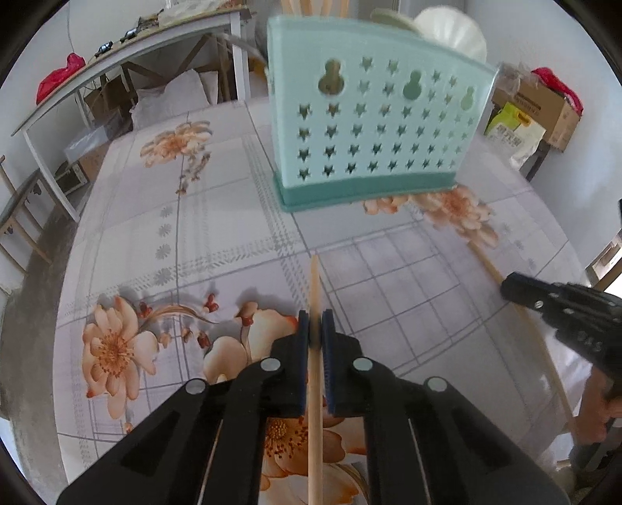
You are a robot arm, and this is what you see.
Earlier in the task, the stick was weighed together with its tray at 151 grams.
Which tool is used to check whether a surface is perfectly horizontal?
A spirit level
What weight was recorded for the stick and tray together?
The recorded weight was 151 grams.
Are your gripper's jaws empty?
No, they hold a stick.
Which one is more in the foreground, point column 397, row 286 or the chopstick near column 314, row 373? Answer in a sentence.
I'd say the chopstick near column 314, row 373.
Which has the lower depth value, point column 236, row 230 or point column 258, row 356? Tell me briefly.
point column 258, row 356
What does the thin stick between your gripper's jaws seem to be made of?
It seems to be made of wood.
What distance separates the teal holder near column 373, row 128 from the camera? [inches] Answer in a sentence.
It's 6.1 inches away.
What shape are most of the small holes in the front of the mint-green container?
Most of the small holes are star-shaped.
